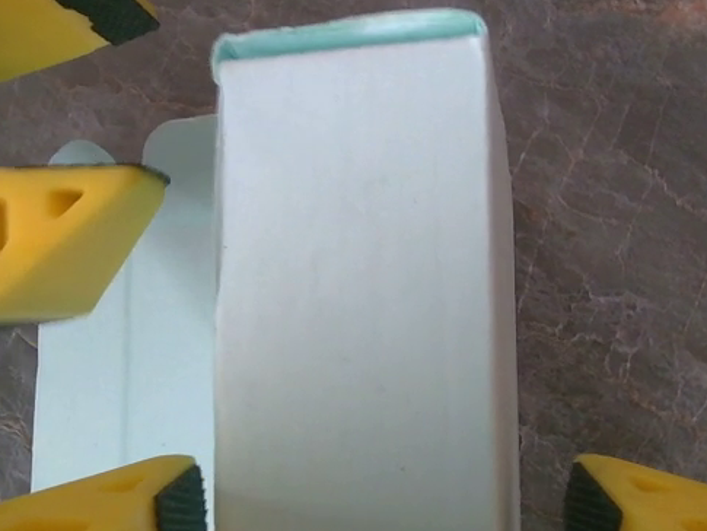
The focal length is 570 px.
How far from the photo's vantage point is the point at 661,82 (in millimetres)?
158

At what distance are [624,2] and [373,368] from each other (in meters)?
0.150

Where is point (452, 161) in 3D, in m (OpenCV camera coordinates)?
(0.013, -0.014, 0.075)

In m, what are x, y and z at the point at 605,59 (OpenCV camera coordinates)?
(0.075, -0.061, 0.164)

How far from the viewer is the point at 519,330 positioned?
0.167 meters

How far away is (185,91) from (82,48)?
0.298ft

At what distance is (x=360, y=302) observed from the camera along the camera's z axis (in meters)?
0.076

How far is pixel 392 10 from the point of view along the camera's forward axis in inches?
7.55

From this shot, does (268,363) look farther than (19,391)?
No

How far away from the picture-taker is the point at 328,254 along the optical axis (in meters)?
0.077

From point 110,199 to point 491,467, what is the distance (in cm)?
8.1

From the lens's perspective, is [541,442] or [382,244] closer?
[382,244]

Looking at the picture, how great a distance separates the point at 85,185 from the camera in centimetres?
10.5

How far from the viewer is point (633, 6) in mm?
163

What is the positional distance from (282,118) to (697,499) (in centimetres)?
7.5

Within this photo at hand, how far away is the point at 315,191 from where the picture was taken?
79 millimetres

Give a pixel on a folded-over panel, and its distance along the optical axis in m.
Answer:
(362, 315), 0.076 m

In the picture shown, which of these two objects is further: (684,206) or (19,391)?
(19,391)
